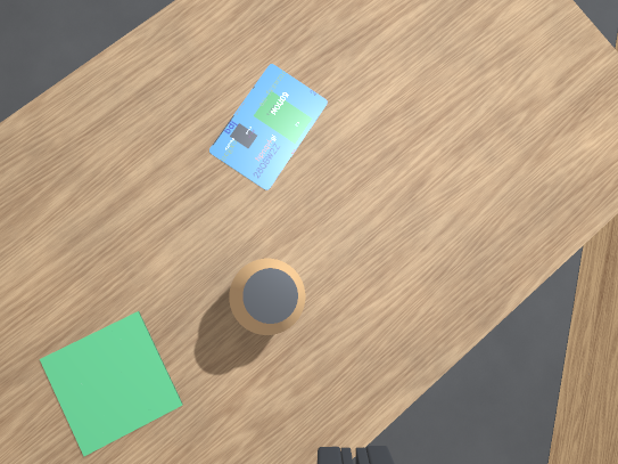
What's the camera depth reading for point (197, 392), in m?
0.377 meters
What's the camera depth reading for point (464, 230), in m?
0.419 meters
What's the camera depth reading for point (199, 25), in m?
0.413 meters
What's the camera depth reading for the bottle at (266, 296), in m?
0.290 meters
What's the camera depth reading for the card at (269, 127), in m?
0.408 meters
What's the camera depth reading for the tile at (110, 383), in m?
0.367 meters
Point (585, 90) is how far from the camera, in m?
0.448 meters
